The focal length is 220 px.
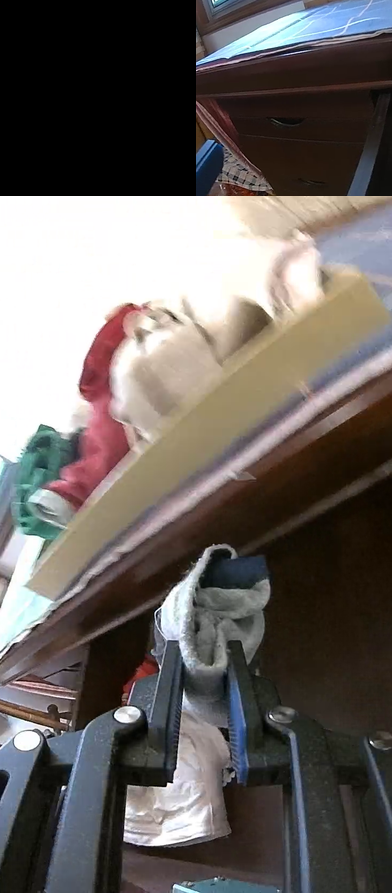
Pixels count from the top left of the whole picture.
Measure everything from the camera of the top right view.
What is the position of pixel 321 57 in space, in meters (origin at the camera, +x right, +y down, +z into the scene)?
(0.027, -0.040, 0.211)

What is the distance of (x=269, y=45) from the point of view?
273 mm

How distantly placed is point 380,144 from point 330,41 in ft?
0.352

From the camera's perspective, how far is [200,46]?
1.220 m

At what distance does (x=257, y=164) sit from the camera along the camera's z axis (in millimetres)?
498

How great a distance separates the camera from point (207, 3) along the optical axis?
1171mm

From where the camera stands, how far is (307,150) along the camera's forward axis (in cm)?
37.6

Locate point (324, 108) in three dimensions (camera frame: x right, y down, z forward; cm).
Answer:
(4.3, 1.5, 30.1)

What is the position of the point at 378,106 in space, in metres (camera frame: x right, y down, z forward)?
(0.087, 0.010, 0.208)

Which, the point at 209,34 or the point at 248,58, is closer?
the point at 248,58

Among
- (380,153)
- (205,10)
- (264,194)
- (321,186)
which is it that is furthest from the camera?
(205,10)

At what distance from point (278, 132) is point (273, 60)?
7.11 inches

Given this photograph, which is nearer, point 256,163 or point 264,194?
point 256,163

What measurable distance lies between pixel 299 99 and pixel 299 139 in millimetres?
91

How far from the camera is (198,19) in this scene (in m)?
1.194

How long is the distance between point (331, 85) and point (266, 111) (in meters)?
0.165

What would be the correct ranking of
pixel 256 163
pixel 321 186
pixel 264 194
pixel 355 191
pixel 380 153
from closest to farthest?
pixel 355 191
pixel 380 153
pixel 321 186
pixel 256 163
pixel 264 194

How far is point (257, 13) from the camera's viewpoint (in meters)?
0.954

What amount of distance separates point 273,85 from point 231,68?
0.218 feet

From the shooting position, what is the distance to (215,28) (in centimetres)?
115.9

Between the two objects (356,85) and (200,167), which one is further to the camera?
(356,85)

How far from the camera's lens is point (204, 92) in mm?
363

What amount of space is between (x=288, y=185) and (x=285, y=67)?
346mm
